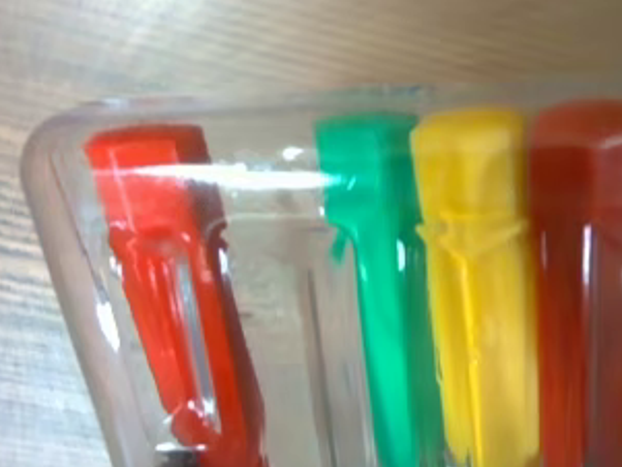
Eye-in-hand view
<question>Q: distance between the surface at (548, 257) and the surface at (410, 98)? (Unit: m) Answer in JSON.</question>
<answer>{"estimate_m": 0.070}</answer>
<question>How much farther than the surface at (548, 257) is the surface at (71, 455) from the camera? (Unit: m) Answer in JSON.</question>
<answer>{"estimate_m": 0.102}</answer>
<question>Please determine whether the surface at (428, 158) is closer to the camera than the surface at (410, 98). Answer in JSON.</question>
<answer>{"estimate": true}</answer>
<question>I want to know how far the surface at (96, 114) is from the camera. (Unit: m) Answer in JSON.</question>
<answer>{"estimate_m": 0.143}</answer>
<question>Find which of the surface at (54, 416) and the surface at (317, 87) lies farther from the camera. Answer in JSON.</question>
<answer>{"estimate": "surface at (54, 416)"}</answer>
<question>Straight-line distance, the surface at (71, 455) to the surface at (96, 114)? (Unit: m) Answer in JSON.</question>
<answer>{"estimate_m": 0.082}</answer>
